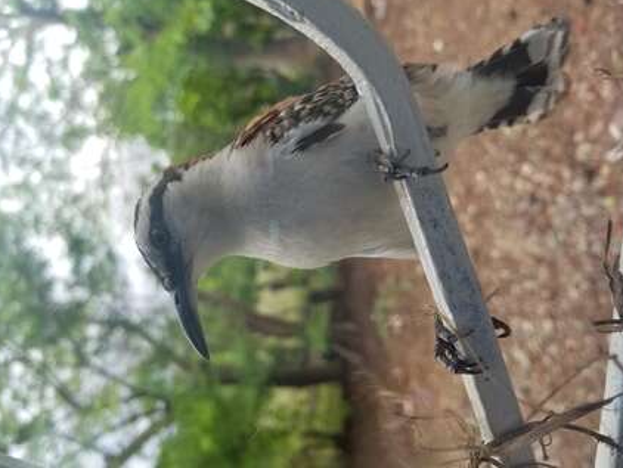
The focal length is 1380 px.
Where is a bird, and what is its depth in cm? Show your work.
Position in the image: (329, 171)
Endpoints: (146, 260), (566, 53)
Apparent size = √((566 − 146)² + (260 − 53)²) = 468 px
Physical size ≈ 16.0 cm
Distance from the camera = focal length × physical size / apparent size = 1380 × 16.0 / 468 = 47.2 cm
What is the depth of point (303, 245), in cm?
45.7
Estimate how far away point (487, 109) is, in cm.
52.7
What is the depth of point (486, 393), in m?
0.391
